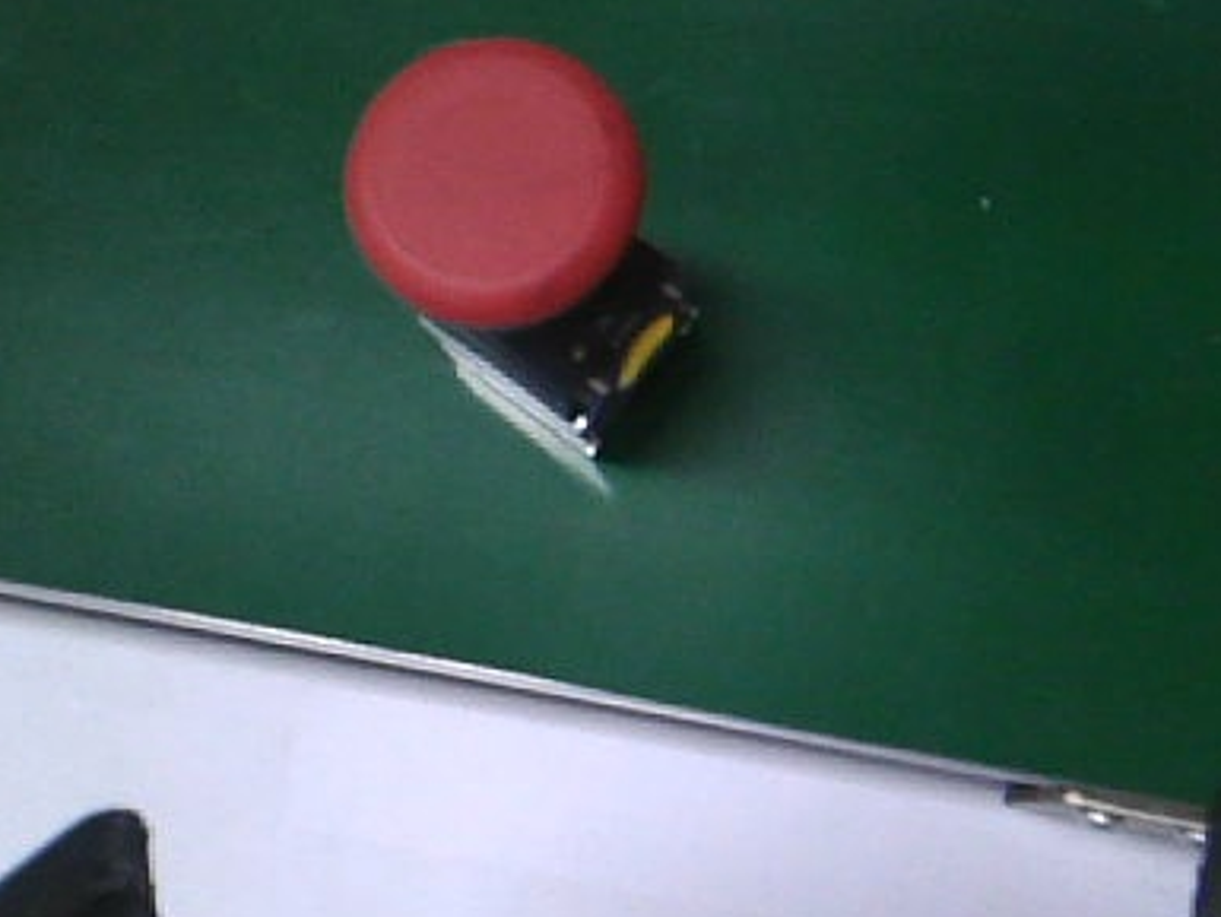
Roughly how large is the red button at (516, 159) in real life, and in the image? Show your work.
Physical span ≈ 3.7 cm
Edge pixels: (393, 284), (597, 79)
Span in the image = √((597 - 393)² + (284 - 79)²) = 289 px
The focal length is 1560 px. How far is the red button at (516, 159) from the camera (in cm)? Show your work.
Depth = focal length × physical span / span in the image = 1560 × 3.7 / 289 = 20.0 cm
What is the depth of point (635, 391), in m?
0.27
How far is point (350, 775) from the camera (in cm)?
32.5
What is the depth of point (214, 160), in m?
0.28
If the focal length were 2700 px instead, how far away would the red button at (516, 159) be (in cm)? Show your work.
Depth = focal length × physical span / span in the image = 2700 × 3.7 / 289 = 34.6 cm
